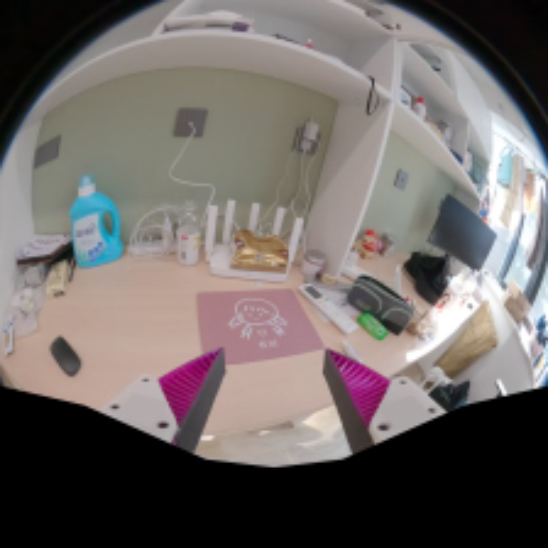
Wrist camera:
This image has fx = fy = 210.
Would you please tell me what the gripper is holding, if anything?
The gripper's jaws are open and it isn't holding anything.
Please report the distance between the lens and the blue detergent bottle located at (96, 226). Spell it out.
Forty-three centimetres
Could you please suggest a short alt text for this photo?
A wide-angle view of a cluttered desk with a blue bottle, a white router and a pink mat in front of a gripper.
Depth estimate for the pink mouse mat located at (248, 319), please. Spell it out.
Forty-eight centimetres
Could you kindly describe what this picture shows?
A fisheye view shows an open gripper with magenta pads over a light wooden desk, which holds a blue bottle, a white router with several antennas, a dark mouse and a pink mat with a white drawing, with shelves above and a monitor off to the right.
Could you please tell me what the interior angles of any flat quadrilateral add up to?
The interior angles of a flat quadrilateral add up to 360 degrees.
Estimate depth: pixel (211, 101). Spell it out.
Forty-five centimetres
Compute the norm of the vector from the light wooden desk located at (135, 319) to the pink mouse mat located at (248, 319). Spell it out.
Twenty-six centimetres
